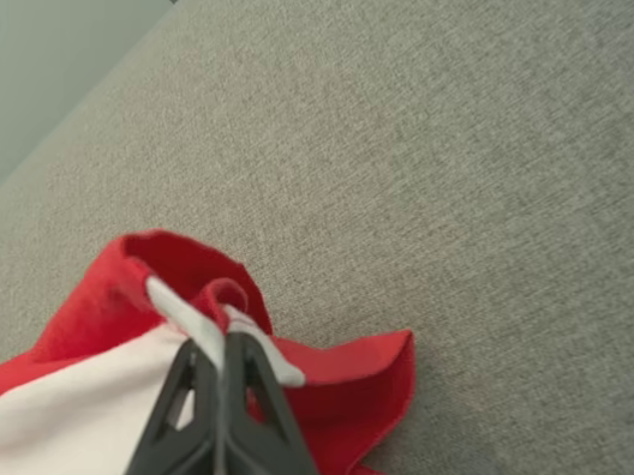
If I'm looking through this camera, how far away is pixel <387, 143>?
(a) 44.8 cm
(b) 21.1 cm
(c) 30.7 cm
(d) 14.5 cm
b
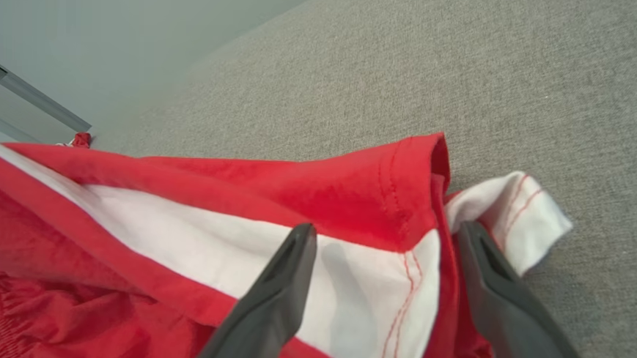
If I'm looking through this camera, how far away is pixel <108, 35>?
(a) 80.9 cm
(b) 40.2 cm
a
